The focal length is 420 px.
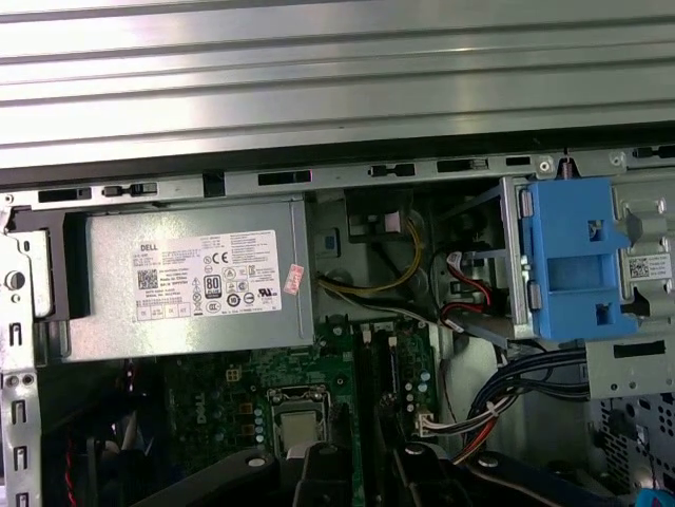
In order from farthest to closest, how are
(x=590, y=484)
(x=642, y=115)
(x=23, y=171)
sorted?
1. (x=642, y=115)
2. (x=590, y=484)
3. (x=23, y=171)

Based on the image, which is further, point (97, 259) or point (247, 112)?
point (247, 112)

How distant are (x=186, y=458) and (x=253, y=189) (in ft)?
0.874

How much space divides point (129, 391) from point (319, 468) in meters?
0.237

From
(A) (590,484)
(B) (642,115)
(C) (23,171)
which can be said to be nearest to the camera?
(C) (23,171)

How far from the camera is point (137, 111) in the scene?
37.7 centimetres

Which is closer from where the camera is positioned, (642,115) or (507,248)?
(507,248)

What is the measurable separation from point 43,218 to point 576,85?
0.441 metres

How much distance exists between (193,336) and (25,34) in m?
0.356

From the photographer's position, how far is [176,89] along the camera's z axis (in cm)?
37.9

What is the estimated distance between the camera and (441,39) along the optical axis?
0.389 metres

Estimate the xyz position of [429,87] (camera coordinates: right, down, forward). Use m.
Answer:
(0.086, -0.159, 0.387)

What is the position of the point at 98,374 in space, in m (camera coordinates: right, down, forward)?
(-0.152, 0.074, 0.263)

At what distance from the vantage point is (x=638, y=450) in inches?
13.01

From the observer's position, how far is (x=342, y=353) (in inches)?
14.20

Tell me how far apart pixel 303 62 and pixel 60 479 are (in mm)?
357

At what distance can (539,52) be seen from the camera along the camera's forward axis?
391 millimetres

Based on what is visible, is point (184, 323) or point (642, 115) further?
point (642, 115)

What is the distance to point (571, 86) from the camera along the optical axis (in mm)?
391

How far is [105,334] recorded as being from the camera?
21.9 centimetres

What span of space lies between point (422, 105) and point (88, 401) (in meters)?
0.352

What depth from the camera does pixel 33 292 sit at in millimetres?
207

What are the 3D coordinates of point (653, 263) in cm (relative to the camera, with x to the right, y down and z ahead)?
(16.9, 0.3, 22.0)
